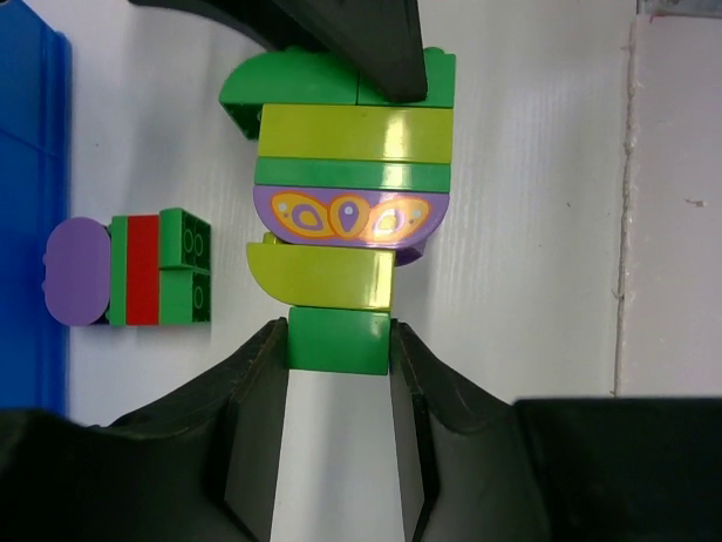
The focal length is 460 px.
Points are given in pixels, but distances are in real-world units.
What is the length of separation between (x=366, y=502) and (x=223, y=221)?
19.5cm

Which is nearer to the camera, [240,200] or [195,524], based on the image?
[195,524]

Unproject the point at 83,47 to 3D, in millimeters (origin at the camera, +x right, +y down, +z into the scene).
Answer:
(-185, -149, 305)

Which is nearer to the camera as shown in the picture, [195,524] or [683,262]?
[195,524]

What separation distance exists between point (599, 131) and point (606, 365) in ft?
0.485

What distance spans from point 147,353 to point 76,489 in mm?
270

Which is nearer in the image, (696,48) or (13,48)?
(13,48)

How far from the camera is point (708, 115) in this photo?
289 millimetres

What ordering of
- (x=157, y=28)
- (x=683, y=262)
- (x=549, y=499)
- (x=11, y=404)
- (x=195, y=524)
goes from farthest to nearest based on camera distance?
(x=157, y=28)
(x=683, y=262)
(x=11, y=404)
(x=195, y=524)
(x=549, y=499)

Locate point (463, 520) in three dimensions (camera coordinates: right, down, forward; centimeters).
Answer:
(1.3, 3.1, 5.7)

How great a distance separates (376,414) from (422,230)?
6.72 inches

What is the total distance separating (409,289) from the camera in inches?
11.28

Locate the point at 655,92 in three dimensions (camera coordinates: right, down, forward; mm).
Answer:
(188, -114, 292)

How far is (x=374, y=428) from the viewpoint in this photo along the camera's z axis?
10.97 inches

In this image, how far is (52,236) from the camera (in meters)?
0.262

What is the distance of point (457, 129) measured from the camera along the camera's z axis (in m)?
0.295

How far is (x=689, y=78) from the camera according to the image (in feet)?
0.958

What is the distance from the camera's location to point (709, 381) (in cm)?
27.4

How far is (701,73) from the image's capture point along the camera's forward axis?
0.292 metres

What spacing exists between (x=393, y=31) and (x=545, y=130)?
0.628ft

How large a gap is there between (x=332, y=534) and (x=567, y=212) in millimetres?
245

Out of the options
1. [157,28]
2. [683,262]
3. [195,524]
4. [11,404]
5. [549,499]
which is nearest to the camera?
[549,499]

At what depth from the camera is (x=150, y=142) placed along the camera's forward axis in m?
0.298
